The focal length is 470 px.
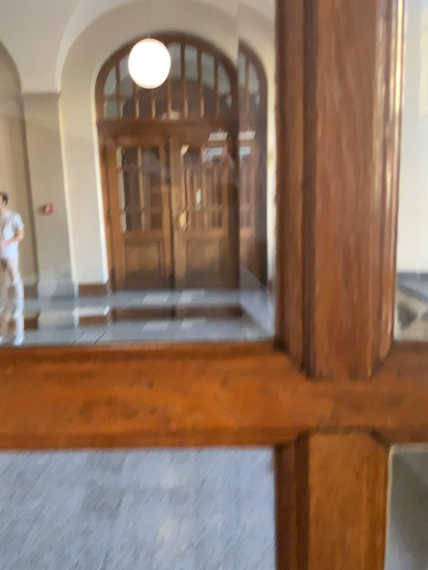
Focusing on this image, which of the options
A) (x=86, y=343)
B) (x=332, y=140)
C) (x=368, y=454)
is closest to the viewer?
(x=332, y=140)

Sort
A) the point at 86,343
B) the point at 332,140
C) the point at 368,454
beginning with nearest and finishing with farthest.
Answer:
the point at 332,140 < the point at 368,454 < the point at 86,343

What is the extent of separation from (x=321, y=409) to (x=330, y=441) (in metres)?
0.02

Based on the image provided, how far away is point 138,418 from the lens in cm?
27

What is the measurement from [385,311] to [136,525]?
2.35m

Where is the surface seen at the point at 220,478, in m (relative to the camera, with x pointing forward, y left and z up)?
(2.43, -0.04, -1.03)

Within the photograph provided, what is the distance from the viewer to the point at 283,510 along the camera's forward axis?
287 mm

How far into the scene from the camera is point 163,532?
220 cm

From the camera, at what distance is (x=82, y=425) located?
0.27 metres

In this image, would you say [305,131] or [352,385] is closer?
[305,131]

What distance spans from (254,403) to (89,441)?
0.10 meters

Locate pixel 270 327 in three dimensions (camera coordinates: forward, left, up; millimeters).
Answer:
(315, -38, -33)

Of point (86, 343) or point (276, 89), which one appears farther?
point (86, 343)

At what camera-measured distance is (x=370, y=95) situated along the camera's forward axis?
238 millimetres

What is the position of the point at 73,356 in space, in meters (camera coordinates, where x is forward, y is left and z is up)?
(0.28, 0.08, -0.05)

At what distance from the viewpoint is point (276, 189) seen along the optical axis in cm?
26

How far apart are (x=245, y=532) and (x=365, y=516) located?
218 cm

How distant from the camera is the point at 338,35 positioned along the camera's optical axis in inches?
9.2

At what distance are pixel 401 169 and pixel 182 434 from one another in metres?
0.19

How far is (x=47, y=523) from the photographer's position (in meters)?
2.32

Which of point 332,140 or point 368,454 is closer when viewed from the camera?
point 332,140

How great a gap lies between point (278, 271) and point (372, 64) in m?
0.12

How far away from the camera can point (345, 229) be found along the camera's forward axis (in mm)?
250
